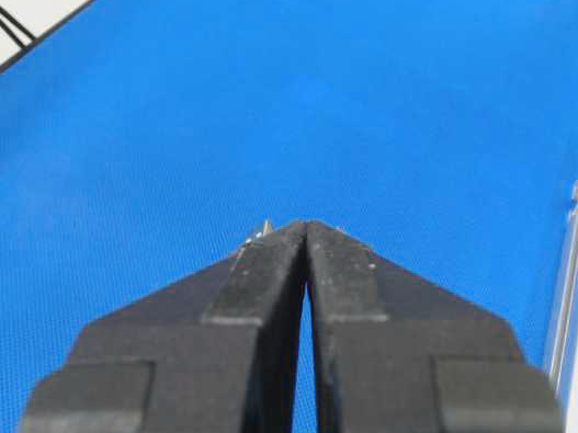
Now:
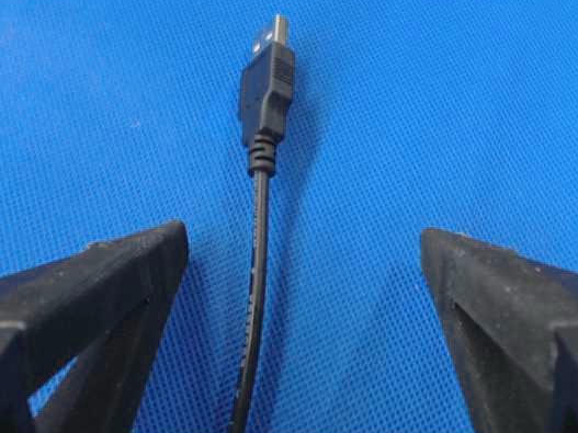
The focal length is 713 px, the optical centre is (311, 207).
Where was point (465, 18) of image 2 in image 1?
[400, 235]
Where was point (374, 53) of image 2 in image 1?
hidden
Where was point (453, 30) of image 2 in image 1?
[391, 243]
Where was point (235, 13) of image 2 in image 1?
[236, 211]
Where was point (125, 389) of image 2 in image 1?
on the gripper
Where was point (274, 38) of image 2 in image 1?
[263, 237]
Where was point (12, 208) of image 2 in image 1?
[59, 335]
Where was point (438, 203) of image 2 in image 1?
hidden
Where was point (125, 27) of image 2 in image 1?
[155, 212]
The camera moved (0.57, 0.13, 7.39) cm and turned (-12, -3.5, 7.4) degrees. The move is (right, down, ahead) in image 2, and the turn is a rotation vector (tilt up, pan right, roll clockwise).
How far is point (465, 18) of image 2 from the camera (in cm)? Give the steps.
Match in image 1: (400, 235)
Lens distortion: small
Corrected for the turn = (400, 235) rotated by (12, 3.5, -7.4) degrees = (440, 69)
Parallax in y = 69 - 18 = 51 px
Pixels from centre = 69 - 207 = -138 px
Depth = (focal length × move down - pixels from centre × move ahead) / parallax = (713 × 0.13 - (-138) × 7.39) / 51 = (92.69 - (-1019.82)) / 51 = 1112.51 / 51 = 21.8 cm
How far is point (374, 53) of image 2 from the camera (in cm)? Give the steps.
Match in image 1: hidden, so can't triangulate
Depth ≈ 20.3 cm
